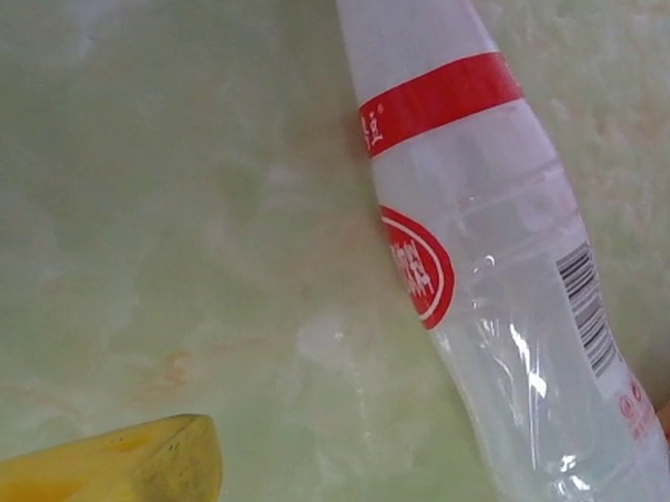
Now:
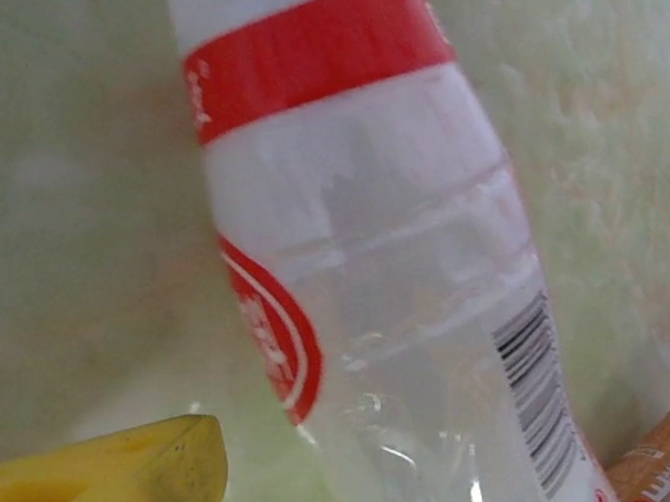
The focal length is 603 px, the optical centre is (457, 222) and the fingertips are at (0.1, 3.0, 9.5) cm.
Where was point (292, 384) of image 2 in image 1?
[434, 297]
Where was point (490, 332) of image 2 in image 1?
[554, 262]
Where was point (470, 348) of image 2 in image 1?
[543, 270]
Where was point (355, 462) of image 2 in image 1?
[473, 349]
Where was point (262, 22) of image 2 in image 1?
[411, 81]
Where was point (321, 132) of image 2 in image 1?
[448, 142]
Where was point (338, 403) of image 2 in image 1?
[463, 306]
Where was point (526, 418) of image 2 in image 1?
[579, 320]
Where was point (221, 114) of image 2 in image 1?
[388, 134]
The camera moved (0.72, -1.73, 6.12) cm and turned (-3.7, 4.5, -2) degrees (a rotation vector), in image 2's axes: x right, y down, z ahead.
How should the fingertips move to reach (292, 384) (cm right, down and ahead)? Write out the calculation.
Same point in image 1: (434, 297)
Lens distortion: small
Without the rotation = (434, 297) rotated by (3.7, -4.5, 2) degrees = (385, 256)
Parallax in y = 256 - 384 = -128 px
Pixels from centre = 256 - 222 = 34 px
Depth = (focal length * move down - pixels from centre * move ahead) / parallax = (603 * (-1.73) - 34 * 6.12) / (-128) = (-1043.19 - 208.08) / (-128) = -1251.27 / (-128) = 9.8 cm
Right of the camera = (x - centre x) * depth / focal length = (292 - 457) * 9.8 / 603 = -2.7 cm
Down from the camera = (y - centre y) * depth / focal length = (384 - 222) * 9.8 / 603 = 2.6 cm
From the fingertips = (right, down, depth) - fingertips = (-2.7, 2.6, 9.8) - (0.1, 3.0, 9.5) = (-2.8, -0.4, 0.3) cm
Is that point where the fingertips would close? maybe
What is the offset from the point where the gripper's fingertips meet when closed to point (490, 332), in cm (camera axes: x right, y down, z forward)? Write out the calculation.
Same point in image 1: (554, 262)
Lens distortion: small
Without the rotation = (554, 262) rotated by (3.7, -4.5, 2) degrees = (505, 225)
Parallax in y = 225 - 332 = -107 px
Pixels from centre = 225 - 222 = 3 px
Depth = (focal length * move down - pixels from centre * move ahead) / parallax = (603 * (-1.73) - 3 * 6.12) / (-107) = (-1043.19 - 18.36) / (-107) = -1061.55 / (-107) = 9.9 cm
Right of the camera = (x - centre x) * depth / focal length = (490 - 457) * 9.9 / 603 = 0.5 cm
Down from the camera = (y - centre y) * depth / focal length = (332 - 222) * 9.9 / 603 = 1.8 cm
From the fingertips = (right, down, depth) - fingertips = (0.5, 1.8, 9.9) - (0.1, 3.0, 9.5) = (0.4, -1.2, 0.4) cm
Is that point where the fingertips would close? maybe
